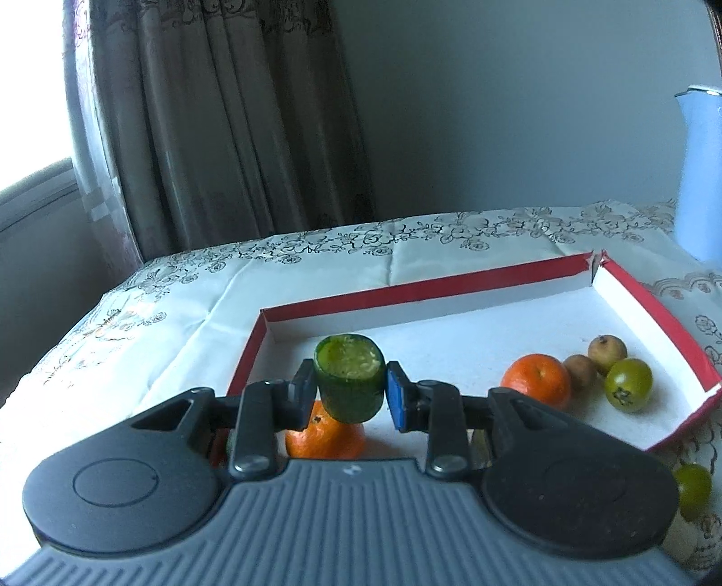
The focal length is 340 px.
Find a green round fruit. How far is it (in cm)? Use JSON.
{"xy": [349, 365], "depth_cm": 13.5}
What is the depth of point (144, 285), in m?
0.463
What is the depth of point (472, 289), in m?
0.273
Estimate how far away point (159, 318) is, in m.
0.368
